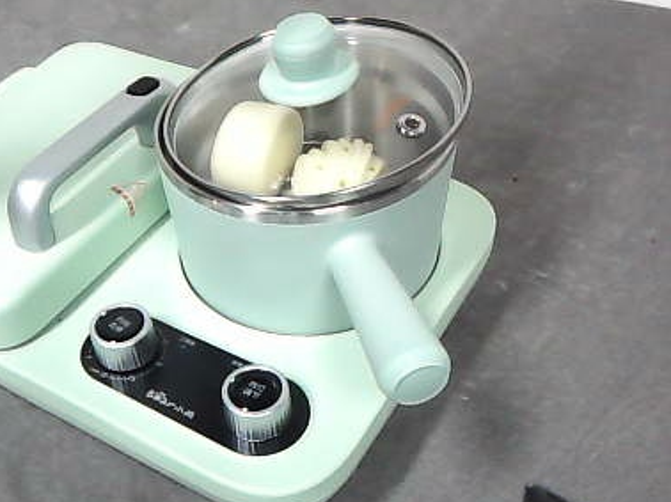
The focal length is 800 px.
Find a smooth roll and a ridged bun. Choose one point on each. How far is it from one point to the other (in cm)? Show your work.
Smooth roll: at (254, 146), depth ≈ 43.6 cm
Ridged bun: at (336, 167), depth ≈ 41.8 cm
Gap in the image plane ≈ 4.5 cm
Depth gap = 43.6 - 41.8 = 1.8 cm
Straight-line distance = sqrt(gap in the image plane^2 + depth gap^2) = sqrt(4.5^2 + 1.8^2) = 4.8 cm
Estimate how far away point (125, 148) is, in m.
0.476
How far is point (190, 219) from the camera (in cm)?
40.4
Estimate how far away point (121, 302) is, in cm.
45.6
